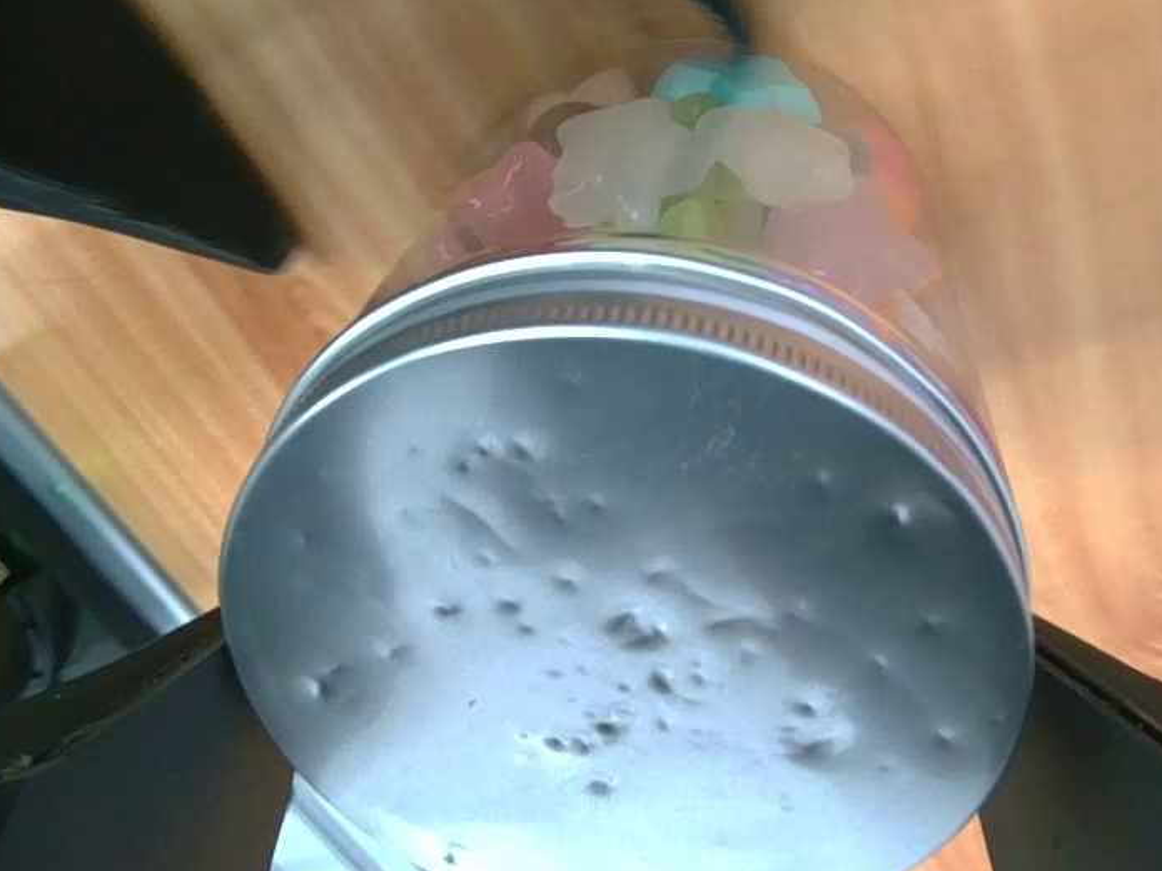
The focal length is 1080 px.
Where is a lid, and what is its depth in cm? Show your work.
Position in the image: (628, 624)
Edge pixels: (287, 411), (996, 778)
Size in pixels = √((996 - 287)² + (778 - 411)²) = 798 px
True size ≈ 8.0 cm
Depth = focal length · true size / size in pixels = 1080 · 8.0 / 798 = 10.8 cm
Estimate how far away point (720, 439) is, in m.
0.09
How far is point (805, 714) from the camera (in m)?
0.11
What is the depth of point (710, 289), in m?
0.10
